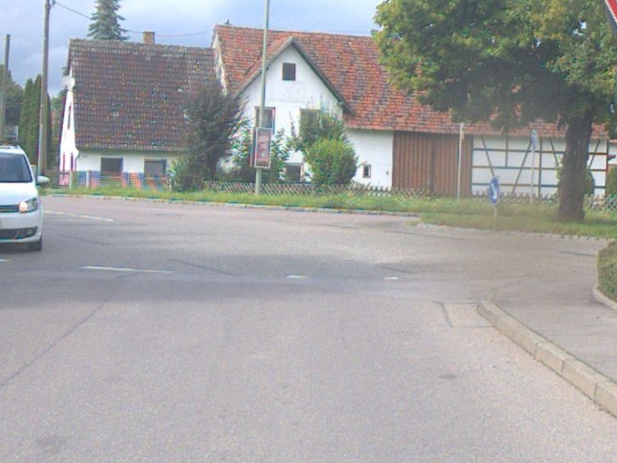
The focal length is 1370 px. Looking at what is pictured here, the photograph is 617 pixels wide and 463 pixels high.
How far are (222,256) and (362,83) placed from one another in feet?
163

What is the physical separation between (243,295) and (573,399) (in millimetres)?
6965

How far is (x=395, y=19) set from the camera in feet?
98.2

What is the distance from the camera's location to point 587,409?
28.3 ft

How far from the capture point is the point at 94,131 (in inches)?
2570

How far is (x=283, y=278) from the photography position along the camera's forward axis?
17532mm

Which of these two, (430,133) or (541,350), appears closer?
(541,350)

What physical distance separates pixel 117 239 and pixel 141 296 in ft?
31.5

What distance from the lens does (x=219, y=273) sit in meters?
18.2

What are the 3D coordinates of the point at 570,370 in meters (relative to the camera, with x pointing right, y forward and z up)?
(1.93, 10.06, -0.97)

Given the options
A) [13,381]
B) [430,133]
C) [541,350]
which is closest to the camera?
[13,381]

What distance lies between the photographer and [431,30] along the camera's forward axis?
97.6 feet

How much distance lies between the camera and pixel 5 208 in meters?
21.8

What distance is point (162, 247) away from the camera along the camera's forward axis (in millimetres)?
22602

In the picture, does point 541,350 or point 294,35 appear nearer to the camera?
point 541,350

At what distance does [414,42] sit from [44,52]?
3287 centimetres

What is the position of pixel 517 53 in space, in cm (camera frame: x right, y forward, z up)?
(492, 3192, 398)

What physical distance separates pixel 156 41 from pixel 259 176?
27445 millimetres

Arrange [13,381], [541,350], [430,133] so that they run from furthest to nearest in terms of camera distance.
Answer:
[430,133]
[541,350]
[13,381]

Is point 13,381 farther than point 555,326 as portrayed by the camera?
No

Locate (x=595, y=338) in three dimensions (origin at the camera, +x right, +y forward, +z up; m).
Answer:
(2.45, 11.67, -0.87)

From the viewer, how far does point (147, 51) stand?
2727 inches

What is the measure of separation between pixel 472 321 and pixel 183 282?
16.3 feet
